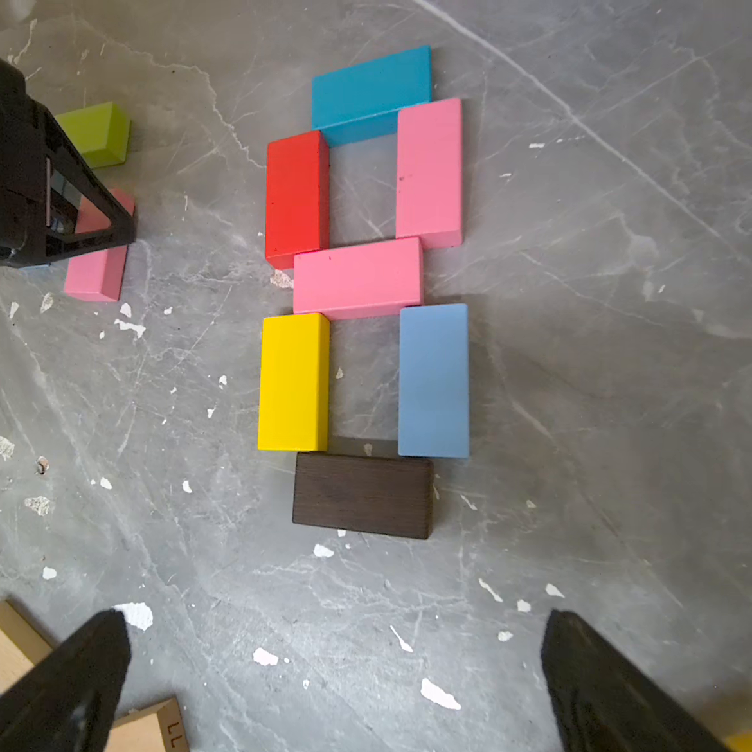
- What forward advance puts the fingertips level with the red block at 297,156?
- 17.9 centimeters
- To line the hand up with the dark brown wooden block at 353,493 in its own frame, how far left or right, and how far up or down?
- right 1.1 centimeters / down 3.2 centimeters
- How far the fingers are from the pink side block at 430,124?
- 19.8 centimeters
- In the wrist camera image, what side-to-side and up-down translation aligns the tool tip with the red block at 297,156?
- left 1.6 centimeters / up 8.7 centimeters
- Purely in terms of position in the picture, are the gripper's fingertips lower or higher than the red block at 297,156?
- lower
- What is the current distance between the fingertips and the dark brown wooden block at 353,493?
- 9.1 centimeters
